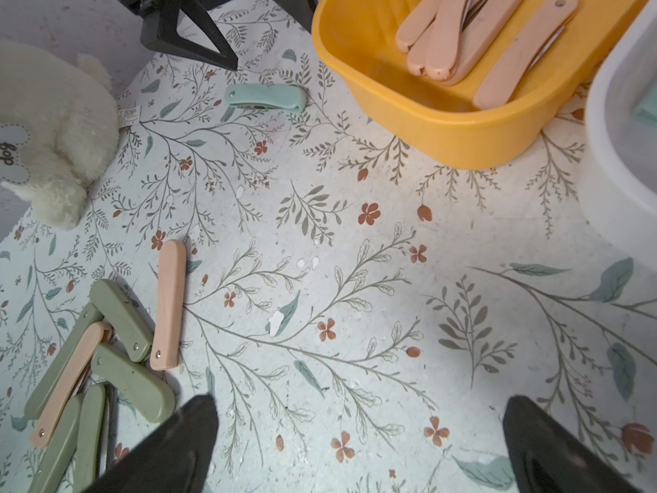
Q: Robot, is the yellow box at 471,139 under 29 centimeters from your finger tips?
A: Yes
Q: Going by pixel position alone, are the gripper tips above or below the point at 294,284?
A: Below
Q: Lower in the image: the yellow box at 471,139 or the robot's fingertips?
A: The robot's fingertips
